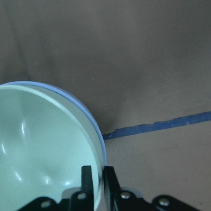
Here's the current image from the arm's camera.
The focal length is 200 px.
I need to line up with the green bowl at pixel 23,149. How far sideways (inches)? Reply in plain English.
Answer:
I need to move sideways to line up with the green bowl at pixel 23,149, and the move is 3.0 inches to the left.
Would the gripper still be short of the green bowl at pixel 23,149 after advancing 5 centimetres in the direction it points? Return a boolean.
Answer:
true
